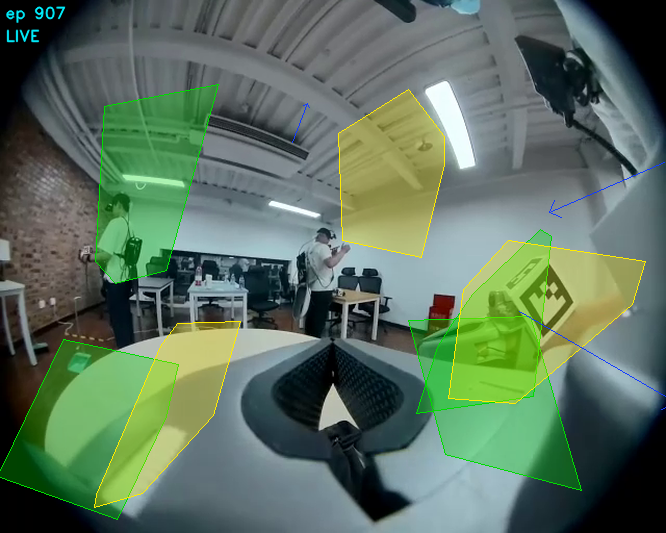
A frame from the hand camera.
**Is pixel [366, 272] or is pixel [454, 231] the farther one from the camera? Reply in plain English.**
pixel [366, 272]

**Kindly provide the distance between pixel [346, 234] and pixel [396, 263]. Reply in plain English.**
It's about 1.61 m.

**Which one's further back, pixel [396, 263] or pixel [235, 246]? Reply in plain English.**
Probably pixel [235, 246].

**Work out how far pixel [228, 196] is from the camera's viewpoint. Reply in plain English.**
The camera is 3.30 m from pixel [228, 196].

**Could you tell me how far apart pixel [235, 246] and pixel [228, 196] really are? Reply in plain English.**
Estimated: 1.31 m.

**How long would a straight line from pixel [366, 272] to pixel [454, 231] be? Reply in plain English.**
Approximately 1.86 m.

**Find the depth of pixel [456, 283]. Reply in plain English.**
Approximately 2.19 m.

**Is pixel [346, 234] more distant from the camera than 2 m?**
yes

